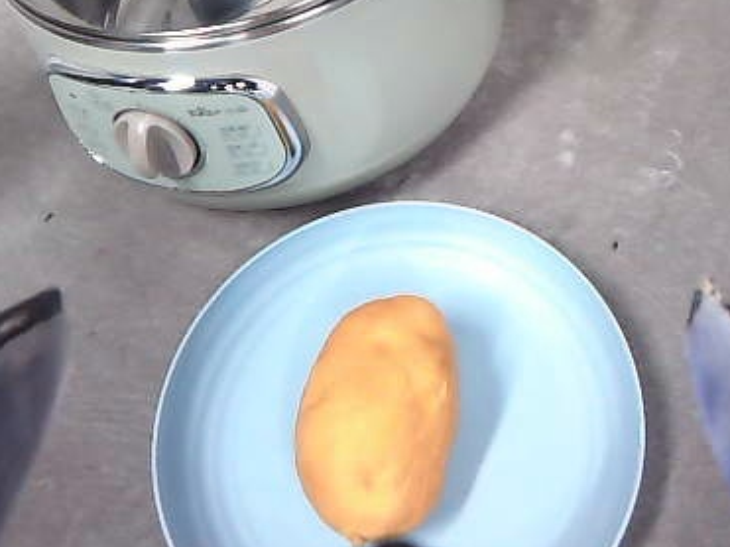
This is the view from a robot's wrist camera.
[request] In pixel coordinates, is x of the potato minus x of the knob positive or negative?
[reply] positive
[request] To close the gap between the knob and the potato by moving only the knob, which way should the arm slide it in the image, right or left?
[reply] right
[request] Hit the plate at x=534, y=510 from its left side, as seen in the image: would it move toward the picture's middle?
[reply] no
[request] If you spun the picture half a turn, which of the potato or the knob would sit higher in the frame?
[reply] the potato
